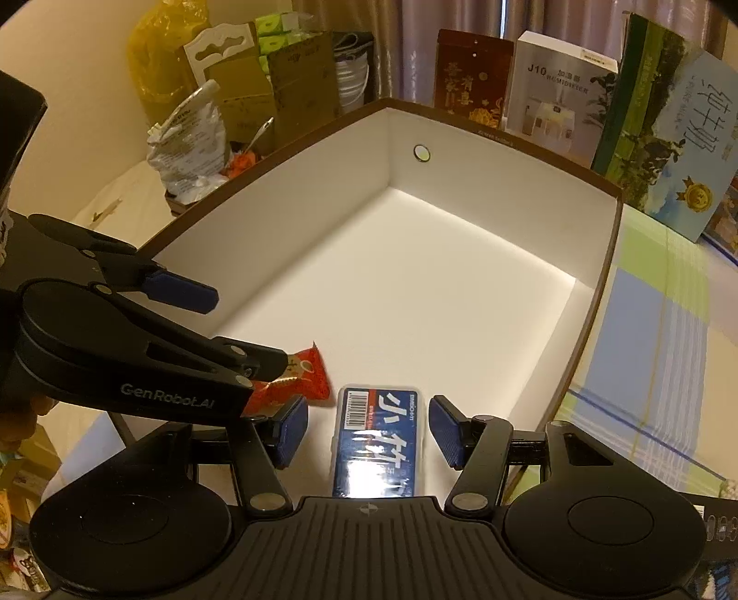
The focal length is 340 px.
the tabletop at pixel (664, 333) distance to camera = 259 mm
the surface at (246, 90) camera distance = 815 mm
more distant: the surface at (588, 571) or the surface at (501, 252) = The surface at (501, 252)
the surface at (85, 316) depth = 79 mm
